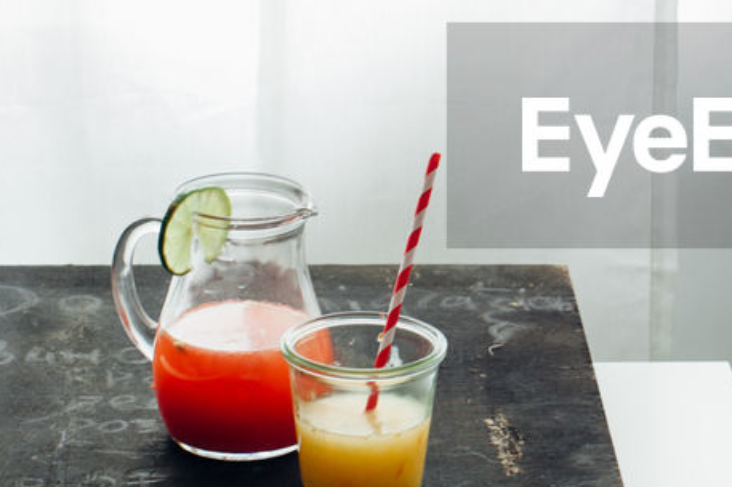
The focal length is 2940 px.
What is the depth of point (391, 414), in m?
1.41
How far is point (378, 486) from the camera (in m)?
1.42
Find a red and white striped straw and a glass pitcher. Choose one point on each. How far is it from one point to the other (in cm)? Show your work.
Red and white striped straw: at (401, 279), depth ≈ 144.6 cm
Glass pitcher: at (225, 317), depth ≈ 147.2 cm
Offset in the image plane ≈ 9.3 cm
Depth offset = 147.2 - 144.6 = 2.6 cm
Straight-line distance = √(offset in the image plane² + depth offset²) = √(9.3² + 2.6²) = 9.7 cm
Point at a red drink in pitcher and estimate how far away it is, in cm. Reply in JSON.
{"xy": [228, 377], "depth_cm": 145.1}
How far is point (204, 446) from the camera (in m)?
1.47
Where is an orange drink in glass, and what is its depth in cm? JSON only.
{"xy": [362, 407], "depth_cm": 140.9}
